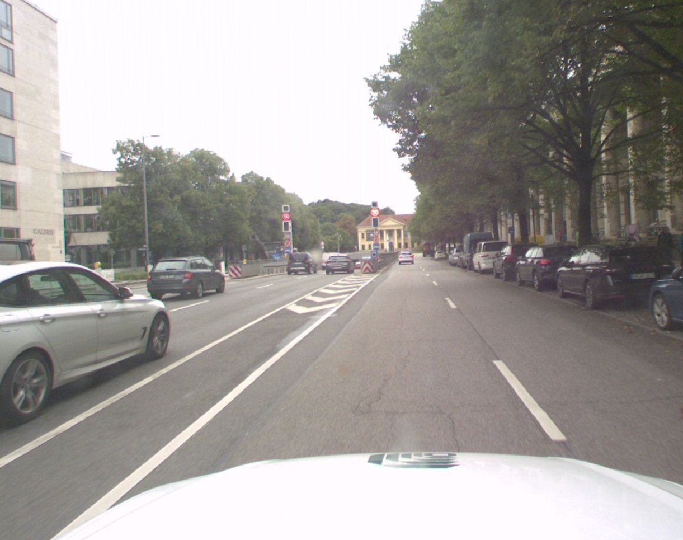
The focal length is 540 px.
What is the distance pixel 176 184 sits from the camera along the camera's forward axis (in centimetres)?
7076

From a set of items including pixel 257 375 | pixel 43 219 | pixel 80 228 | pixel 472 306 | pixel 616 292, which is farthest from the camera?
pixel 80 228

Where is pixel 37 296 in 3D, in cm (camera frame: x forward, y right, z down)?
(596, -303, 25)

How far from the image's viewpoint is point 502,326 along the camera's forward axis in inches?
405

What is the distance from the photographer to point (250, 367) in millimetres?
7541

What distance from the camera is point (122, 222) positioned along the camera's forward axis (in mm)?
64520

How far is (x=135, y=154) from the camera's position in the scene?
6916 cm

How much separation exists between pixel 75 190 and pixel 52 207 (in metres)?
41.1

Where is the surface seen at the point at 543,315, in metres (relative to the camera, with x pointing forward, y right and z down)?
(11.80, 4.60, 1.01)

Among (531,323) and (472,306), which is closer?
(531,323)

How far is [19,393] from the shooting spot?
5417mm

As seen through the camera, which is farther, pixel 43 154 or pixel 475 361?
pixel 43 154

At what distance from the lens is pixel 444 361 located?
24.0 feet

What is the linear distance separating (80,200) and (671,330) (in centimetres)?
8388

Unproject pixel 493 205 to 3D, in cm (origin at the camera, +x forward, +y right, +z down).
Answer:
(4074, 1193, -498)

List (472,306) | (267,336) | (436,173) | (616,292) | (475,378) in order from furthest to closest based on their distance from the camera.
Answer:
1. (436,173)
2. (472,306)
3. (616,292)
4. (267,336)
5. (475,378)

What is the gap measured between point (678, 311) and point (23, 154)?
42.7 metres

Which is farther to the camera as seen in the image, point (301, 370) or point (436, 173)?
point (436, 173)

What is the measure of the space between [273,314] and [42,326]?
8.39 m

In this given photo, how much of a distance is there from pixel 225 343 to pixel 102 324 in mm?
3025

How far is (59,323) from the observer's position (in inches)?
235

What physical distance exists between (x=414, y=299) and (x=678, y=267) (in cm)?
955

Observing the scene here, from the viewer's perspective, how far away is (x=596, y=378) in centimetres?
595
